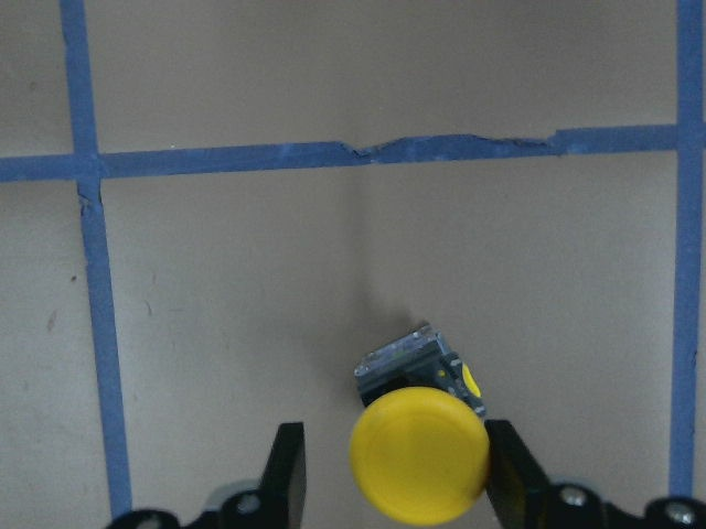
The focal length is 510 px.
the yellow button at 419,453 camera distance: 0.149m.
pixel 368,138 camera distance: 0.203m.
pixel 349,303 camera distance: 0.212m.
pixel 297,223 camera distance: 0.209m.
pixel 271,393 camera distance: 0.219m.
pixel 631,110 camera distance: 0.199m.
